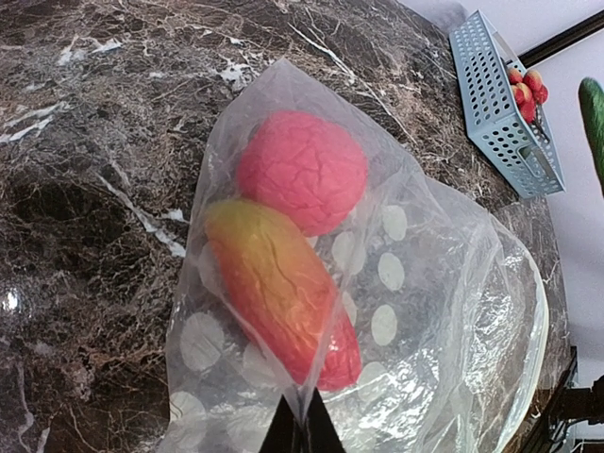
Prompt: Please state how far the bag at [343, 274] has to travel left/right, up/down and forward/back, in directions relative to the camera, to get to the red ball at [303, 165].
Response: Left: 1.1 inches; up: 2.4 inches; back: 2.2 inches

Prompt: Is the red ball over 6 inches across? Answer yes or no.
Response: No

